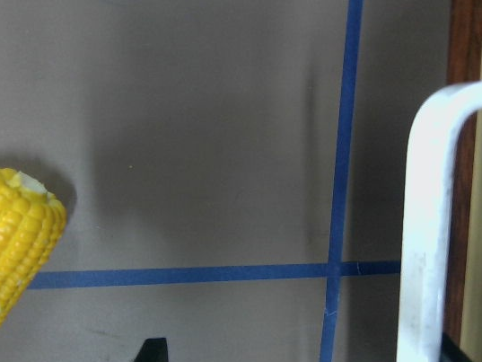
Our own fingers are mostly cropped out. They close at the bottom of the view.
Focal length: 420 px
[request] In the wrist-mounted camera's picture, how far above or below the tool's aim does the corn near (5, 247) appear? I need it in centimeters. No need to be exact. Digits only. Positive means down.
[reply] -3
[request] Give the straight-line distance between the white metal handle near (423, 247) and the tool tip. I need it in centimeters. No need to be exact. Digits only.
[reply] 7
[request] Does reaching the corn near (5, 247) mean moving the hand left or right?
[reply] left
